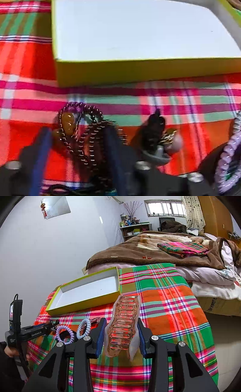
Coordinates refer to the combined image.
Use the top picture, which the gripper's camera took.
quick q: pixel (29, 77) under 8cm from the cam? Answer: no
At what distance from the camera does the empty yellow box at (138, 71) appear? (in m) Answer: 0.137m
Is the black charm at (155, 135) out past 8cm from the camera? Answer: yes
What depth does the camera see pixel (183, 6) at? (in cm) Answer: 24.4cm
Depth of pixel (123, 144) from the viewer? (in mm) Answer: 100mm
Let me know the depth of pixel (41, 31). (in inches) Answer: 6.4in
